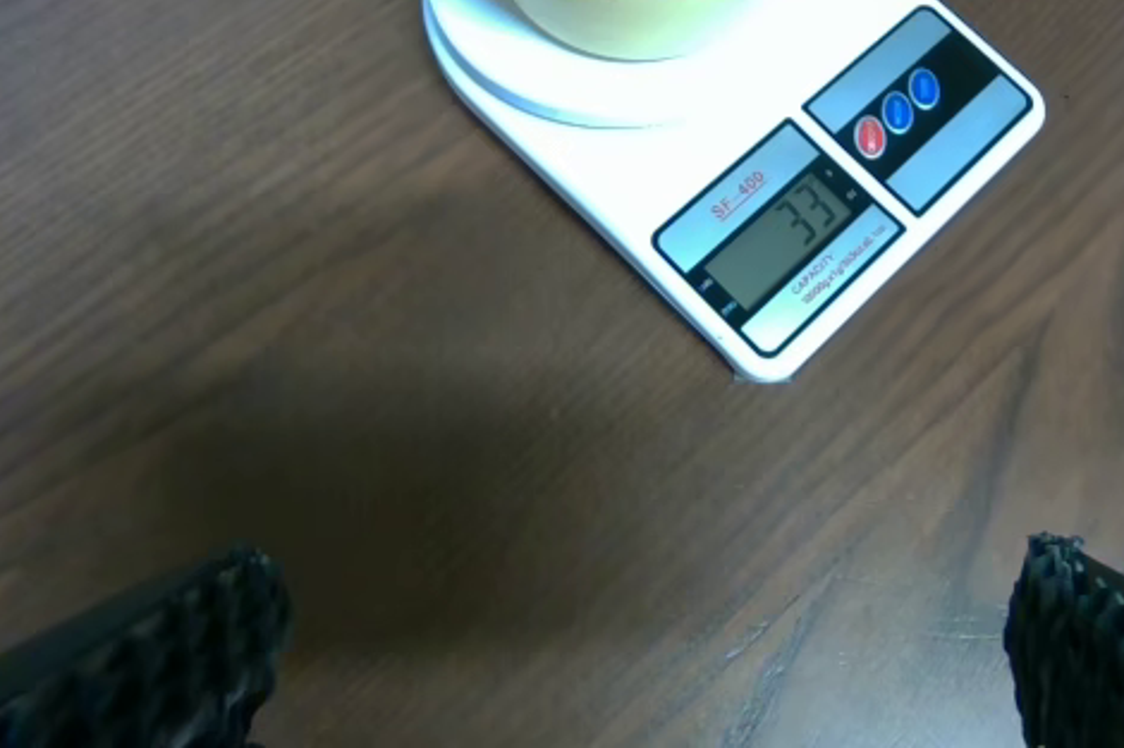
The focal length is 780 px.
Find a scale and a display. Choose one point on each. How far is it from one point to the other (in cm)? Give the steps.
Scale: at (768, 161), depth ~ 25.9 cm
Display: at (804, 213), depth ~ 25.5 cm
Difference in the image plane ~ 2.1 cm
Depth difference = 25.9 - 25.5 = 0.4 cm
Straight-line distance = sqrt(difference in the image plane**2 + depth difference**2) = sqrt(2.1**2 + 0.4**2) = 2.1 cm
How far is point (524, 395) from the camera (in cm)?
25.0
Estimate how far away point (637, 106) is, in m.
0.255
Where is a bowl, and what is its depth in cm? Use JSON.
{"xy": [644, 22], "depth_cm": 22.3}
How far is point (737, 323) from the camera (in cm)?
24.2
